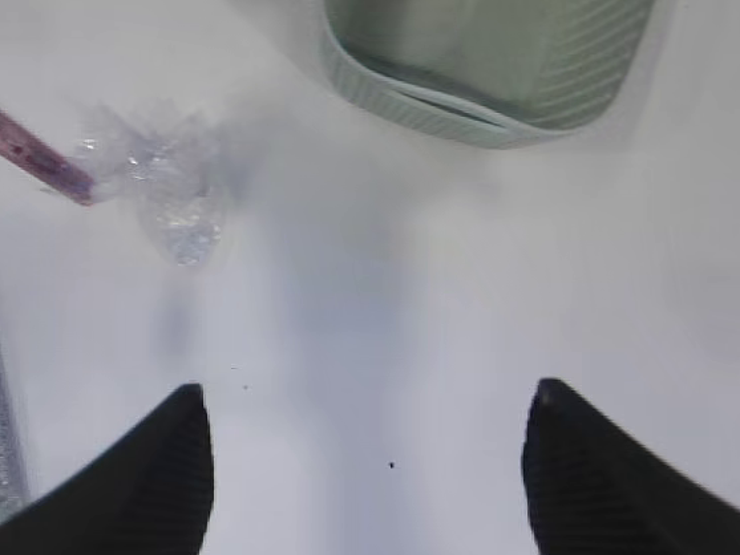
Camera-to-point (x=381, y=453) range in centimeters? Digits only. 37.0
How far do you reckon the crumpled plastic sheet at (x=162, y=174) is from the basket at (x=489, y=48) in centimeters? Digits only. 20.3
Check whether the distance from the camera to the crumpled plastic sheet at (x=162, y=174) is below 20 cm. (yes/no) No.
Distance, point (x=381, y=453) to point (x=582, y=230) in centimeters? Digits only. 17.8
